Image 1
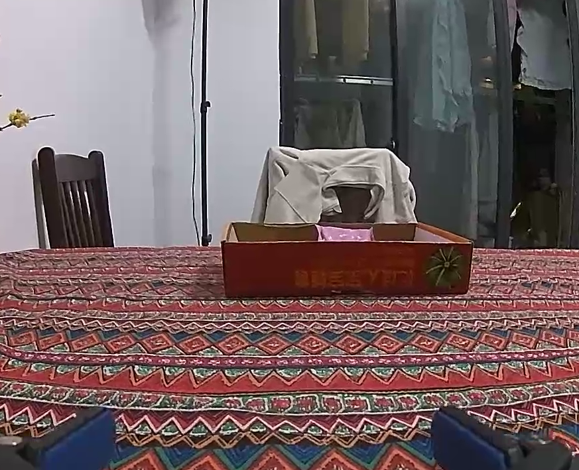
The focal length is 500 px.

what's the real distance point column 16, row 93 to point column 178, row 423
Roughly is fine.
92 centimetres
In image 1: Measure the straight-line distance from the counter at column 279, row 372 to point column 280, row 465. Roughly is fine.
13 centimetres
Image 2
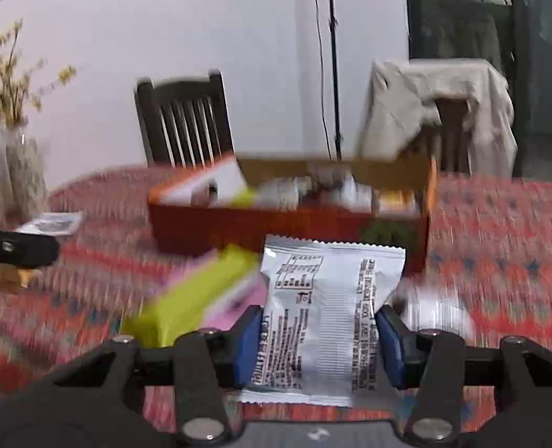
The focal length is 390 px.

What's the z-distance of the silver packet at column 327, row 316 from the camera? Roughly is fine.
12 centimetres
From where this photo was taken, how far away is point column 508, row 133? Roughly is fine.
106 centimetres
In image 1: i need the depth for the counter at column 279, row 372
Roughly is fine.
37 centimetres
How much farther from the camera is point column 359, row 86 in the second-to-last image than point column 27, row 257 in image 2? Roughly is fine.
209 centimetres
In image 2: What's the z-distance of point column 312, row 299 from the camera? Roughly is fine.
13 centimetres
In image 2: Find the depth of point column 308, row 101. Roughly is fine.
199 centimetres
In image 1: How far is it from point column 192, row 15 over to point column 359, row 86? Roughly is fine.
86 centimetres
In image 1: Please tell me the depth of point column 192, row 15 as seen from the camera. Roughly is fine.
208 centimetres
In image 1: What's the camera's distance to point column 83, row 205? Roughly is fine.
125 centimetres
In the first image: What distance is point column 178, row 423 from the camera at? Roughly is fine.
29 centimetres
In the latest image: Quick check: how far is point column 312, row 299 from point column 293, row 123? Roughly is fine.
190 centimetres
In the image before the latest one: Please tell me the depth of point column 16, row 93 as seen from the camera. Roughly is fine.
92 centimetres
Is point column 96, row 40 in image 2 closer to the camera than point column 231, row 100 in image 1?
Yes
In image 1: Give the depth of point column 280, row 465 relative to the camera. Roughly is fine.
24 centimetres
